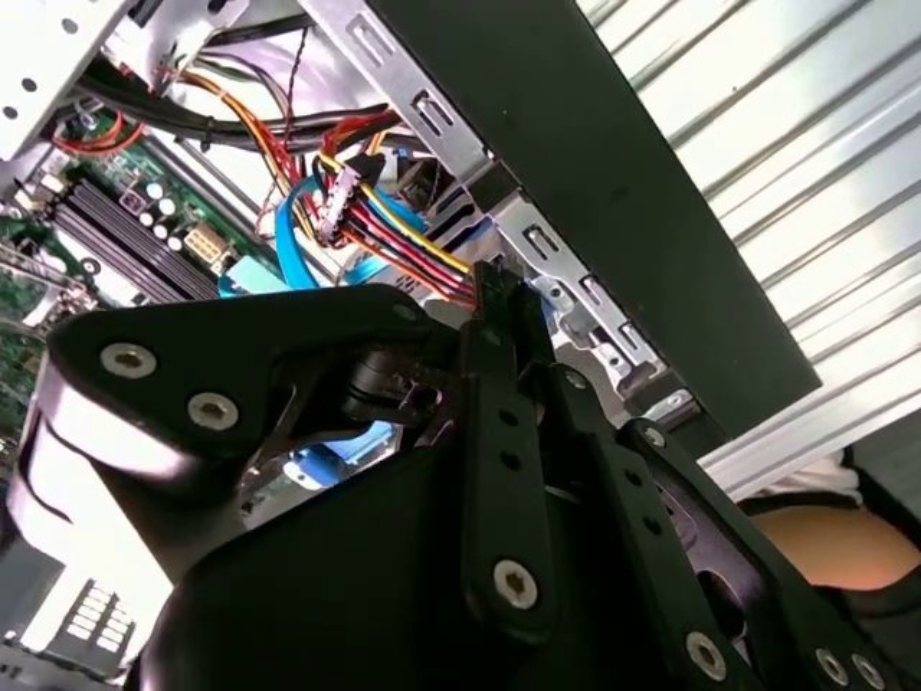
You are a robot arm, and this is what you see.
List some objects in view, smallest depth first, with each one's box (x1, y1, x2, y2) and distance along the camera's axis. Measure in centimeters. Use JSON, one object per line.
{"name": "white cable connector", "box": [318, 167, 361, 242], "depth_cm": 14.9}
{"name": "black RAM slot", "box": [53, 179, 217, 302], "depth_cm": 30.3}

